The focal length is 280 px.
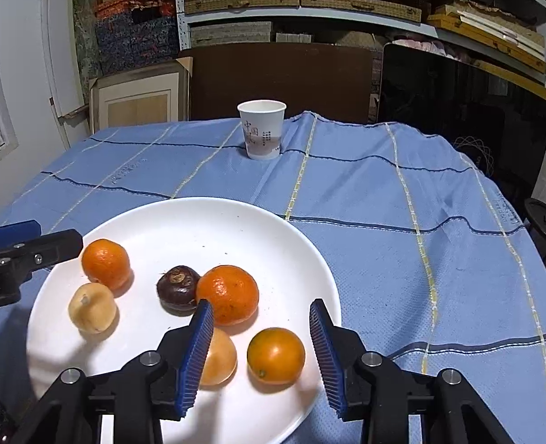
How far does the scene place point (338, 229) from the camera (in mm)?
300

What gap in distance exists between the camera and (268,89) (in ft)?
3.780

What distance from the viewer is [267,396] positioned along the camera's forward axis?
0.511 ft

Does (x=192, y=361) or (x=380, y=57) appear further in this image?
(x=380, y=57)

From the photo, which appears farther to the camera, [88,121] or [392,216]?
[88,121]

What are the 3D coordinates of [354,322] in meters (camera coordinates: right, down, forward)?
(0.068, 0.081, 0.211)

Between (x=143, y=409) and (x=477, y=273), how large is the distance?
31.3 centimetres

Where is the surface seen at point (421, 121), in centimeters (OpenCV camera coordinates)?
(64.1, -44.1, 102.1)

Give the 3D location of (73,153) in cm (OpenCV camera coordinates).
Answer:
(-45.0, -16.4, 49.7)

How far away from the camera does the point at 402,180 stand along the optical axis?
38.3cm

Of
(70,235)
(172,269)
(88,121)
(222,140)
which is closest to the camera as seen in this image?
(70,235)

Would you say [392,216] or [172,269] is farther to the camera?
[392,216]

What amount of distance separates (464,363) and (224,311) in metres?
0.200

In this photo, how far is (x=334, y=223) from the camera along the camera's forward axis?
0.308 meters

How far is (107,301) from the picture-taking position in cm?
18.2

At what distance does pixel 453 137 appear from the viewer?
3.318 feet

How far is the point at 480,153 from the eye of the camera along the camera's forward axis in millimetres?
1006

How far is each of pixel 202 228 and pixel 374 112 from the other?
1.143 m

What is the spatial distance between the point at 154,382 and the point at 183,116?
4.336ft

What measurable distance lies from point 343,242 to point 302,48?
42.67 inches

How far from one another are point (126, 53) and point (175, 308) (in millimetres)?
1595

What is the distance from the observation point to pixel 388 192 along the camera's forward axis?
358 millimetres

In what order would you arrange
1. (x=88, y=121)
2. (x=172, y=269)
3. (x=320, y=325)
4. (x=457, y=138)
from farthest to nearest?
(x=88, y=121)
(x=457, y=138)
(x=172, y=269)
(x=320, y=325)
